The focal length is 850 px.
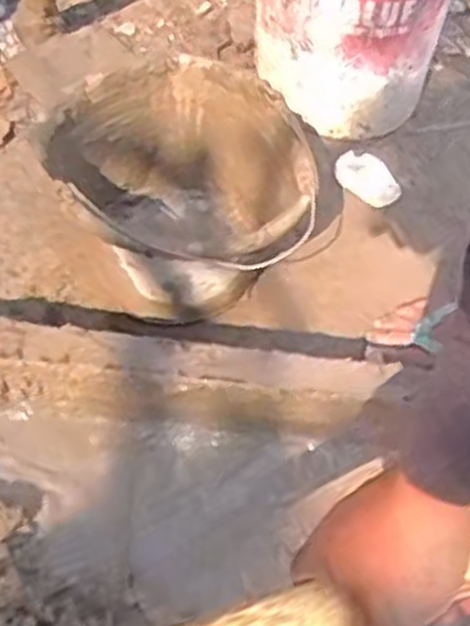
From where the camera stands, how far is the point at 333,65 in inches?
44.71

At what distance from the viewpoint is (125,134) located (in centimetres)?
104.8

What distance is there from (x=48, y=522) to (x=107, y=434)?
10.8 centimetres

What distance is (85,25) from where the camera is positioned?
1.33 meters

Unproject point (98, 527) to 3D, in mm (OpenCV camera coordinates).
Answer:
(-121, 190, 833)

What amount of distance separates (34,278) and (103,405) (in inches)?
9.65

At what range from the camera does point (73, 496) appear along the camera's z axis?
33.19 inches

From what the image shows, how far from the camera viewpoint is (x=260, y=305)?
1.06 metres

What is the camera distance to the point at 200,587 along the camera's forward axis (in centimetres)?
77.4

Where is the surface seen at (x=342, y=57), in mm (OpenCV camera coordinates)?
(146, -347, 1120)

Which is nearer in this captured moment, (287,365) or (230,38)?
(287,365)

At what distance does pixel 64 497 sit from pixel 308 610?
40.3 cm

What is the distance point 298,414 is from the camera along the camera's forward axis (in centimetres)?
86.7

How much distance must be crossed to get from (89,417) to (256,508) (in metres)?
0.19

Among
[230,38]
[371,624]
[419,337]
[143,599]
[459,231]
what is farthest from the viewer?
[230,38]

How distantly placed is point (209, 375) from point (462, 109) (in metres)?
0.72

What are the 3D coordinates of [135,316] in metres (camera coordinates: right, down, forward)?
(-0.116, 0.001, 1.037)

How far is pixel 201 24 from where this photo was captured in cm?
139.8

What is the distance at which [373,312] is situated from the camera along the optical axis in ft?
3.45

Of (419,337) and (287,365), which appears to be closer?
(287,365)

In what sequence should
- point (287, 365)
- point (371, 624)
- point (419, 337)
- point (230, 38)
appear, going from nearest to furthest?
point (371, 624)
point (287, 365)
point (419, 337)
point (230, 38)

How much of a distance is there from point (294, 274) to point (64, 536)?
431 millimetres

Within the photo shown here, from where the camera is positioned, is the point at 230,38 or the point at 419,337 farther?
the point at 230,38
